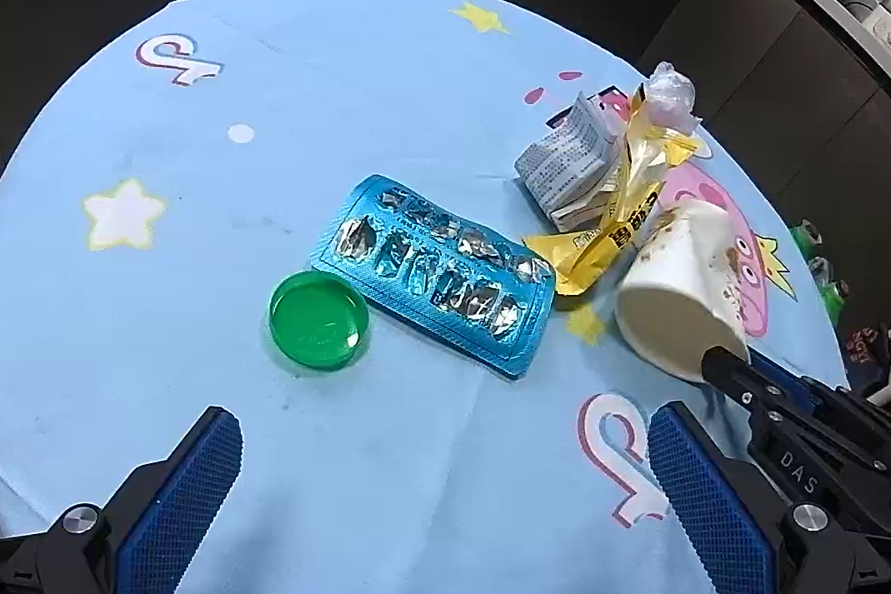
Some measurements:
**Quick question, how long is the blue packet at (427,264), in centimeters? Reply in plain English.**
The span of the blue packet at (427,264) along its longest direction is 9.7 cm.

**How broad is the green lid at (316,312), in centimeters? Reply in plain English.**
To fit around the green lid at (316,312), the fingers should spread 3.7 cm.

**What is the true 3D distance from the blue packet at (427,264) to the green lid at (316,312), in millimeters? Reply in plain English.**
In the real scene, the blue packet at (427,264) and the green lid at (316,312) are separated by 49 mm, point to point.

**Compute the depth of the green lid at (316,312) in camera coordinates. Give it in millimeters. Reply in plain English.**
The camera is separated from the green lid at (316,312) by 186 mm.

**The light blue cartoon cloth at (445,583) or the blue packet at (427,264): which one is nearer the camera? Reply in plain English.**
Comparing the light blue cartoon cloth at (445,583) with the blue packet at (427,264), the nearer to the camera is the light blue cartoon cloth.

